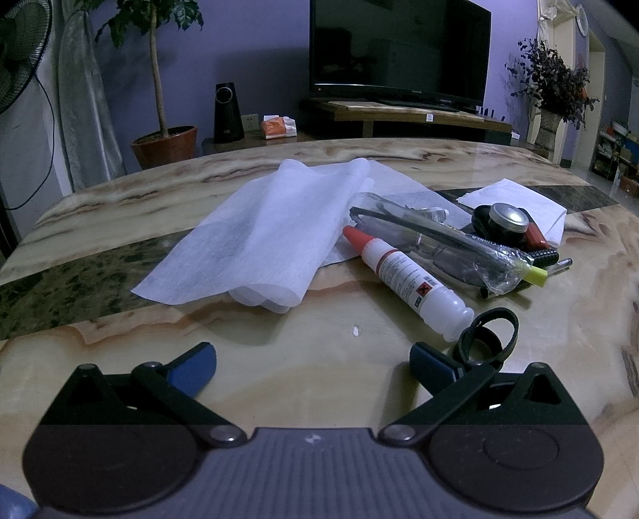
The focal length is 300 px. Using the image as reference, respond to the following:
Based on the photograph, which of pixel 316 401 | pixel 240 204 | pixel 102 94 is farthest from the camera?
pixel 102 94

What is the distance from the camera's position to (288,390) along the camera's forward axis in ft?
0.470

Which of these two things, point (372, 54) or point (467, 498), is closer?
point (467, 498)

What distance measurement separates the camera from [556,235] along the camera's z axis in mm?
261

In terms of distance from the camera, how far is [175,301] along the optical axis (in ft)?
0.632

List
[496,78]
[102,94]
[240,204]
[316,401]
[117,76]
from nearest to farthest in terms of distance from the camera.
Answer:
[316,401], [240,204], [102,94], [117,76], [496,78]

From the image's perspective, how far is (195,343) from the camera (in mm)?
166

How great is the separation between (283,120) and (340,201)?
1.032 m

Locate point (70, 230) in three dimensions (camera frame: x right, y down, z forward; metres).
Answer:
(-0.326, -0.060, 0.293)

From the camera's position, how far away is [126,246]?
0.832 ft

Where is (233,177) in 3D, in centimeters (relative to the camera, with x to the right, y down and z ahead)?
(-11.1, -13.5, 38.3)

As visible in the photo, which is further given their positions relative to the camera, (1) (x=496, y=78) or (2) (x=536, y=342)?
(1) (x=496, y=78)

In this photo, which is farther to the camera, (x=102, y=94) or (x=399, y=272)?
(x=102, y=94)

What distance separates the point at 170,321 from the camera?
0.179 metres

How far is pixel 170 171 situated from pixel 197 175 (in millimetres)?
70

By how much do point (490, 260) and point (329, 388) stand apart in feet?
0.453

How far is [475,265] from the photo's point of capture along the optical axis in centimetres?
18.6

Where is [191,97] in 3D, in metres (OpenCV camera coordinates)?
(-0.561, -0.818, 1.097)

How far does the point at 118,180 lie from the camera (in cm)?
43.2

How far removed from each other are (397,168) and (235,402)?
0.395 m

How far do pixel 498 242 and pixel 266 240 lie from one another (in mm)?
195

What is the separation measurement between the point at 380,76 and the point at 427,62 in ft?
0.960

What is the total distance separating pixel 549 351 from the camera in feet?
0.495
